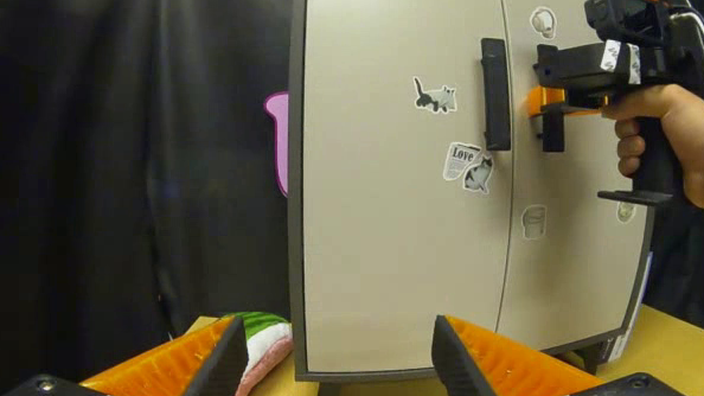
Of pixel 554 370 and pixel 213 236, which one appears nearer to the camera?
pixel 554 370

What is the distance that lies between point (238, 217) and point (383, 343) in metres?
0.548

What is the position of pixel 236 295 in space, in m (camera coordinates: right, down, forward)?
(-0.294, 0.293, 0.923)

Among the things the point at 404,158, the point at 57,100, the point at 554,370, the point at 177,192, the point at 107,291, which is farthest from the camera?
the point at 177,192

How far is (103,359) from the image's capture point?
644 mm

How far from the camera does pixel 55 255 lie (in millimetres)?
541

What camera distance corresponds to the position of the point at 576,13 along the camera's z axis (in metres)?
0.398

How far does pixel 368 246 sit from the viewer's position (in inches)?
17.23

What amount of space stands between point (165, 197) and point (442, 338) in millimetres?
881

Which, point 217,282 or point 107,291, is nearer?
point 107,291

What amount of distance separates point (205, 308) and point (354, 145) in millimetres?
763

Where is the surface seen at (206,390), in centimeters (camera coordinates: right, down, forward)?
(-4.4, 6.9, 9.8)

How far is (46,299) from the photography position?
0.509 metres

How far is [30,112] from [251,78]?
51.3 cm

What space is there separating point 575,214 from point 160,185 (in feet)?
2.879

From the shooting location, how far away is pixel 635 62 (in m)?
0.203

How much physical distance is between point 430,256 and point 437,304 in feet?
0.249

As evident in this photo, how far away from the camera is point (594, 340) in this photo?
471 millimetres

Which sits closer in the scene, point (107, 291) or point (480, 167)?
point (480, 167)

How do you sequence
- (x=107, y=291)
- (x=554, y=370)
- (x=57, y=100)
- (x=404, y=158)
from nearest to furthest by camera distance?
(x=554, y=370)
(x=404, y=158)
(x=57, y=100)
(x=107, y=291)

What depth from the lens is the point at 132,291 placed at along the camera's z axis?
30.96 inches

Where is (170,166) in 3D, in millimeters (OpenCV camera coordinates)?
(-446, -79, 852)

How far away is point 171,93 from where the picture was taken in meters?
0.820
